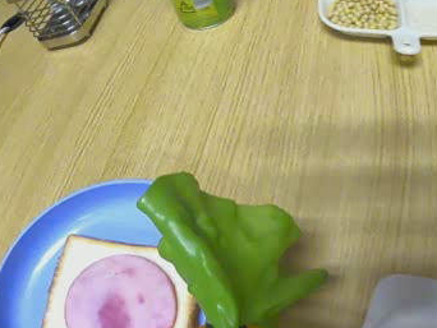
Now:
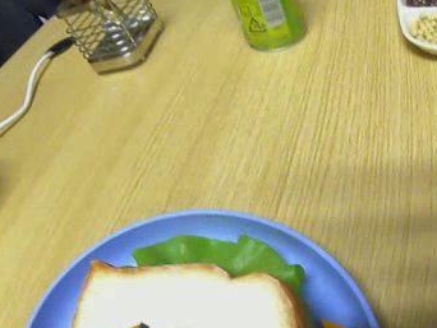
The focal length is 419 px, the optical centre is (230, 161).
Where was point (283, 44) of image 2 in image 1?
[211, 22]
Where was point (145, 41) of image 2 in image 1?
[90, 18]
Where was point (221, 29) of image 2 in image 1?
[159, 7]
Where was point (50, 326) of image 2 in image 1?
[18, 283]
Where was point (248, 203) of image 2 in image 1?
[170, 171]
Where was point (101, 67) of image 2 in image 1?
[50, 43]
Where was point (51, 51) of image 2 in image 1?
[5, 27]
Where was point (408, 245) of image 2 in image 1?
[299, 209]
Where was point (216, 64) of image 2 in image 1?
[151, 41]
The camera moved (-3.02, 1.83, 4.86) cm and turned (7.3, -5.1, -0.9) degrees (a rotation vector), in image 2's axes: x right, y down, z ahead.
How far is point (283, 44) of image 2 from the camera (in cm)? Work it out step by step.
In image 1: (211, 22)
Lens distortion: too large to triangulate
Depth ≈ 38.1 cm
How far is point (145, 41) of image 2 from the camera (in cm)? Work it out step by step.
In image 1: (90, 18)
Lens distortion: too large to triangulate
Depth ≈ 45.3 cm
